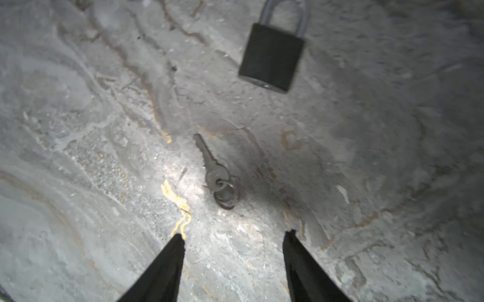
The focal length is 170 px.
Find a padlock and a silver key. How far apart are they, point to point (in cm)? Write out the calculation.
Padlock: pixel (274, 47), depth ≈ 9.7 cm
Silver key: pixel (217, 173), depth ≈ 12.0 cm
Difference in the image plane ≈ 7.9 cm
Depth difference = 12.0 - 9.7 = 2.3 cm
Total distance = √(difference in the image plane² + depth difference²) = √(7.9² + 2.3²) = 8.2 cm
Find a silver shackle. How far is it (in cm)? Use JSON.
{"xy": [266, 19], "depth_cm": 10.4}
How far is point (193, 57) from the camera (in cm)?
11.0
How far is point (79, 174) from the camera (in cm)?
12.7
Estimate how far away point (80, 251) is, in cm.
13.7
